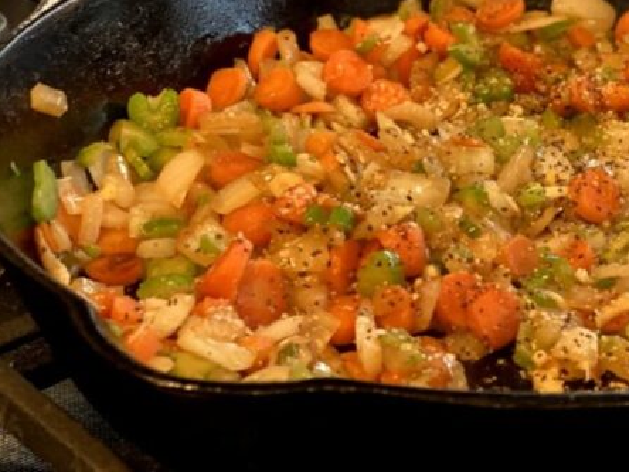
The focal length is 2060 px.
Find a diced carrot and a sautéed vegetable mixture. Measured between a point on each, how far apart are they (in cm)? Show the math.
Diced carrot: pixel (261, 294), depth ≈ 49.8 cm
Sautéed vegetable mixture: pixel (506, 207), depth ≈ 53.4 cm
Offset across the image ≈ 6.1 cm
Depth offset = 53.4 - 49.8 = 3.6 cm
Total distance = √(offset across the image² + depth offset²) = √(6.1² + 3.6²) = 7.1 cm
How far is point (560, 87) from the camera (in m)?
0.58
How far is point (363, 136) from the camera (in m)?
0.56
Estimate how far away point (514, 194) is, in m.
0.54
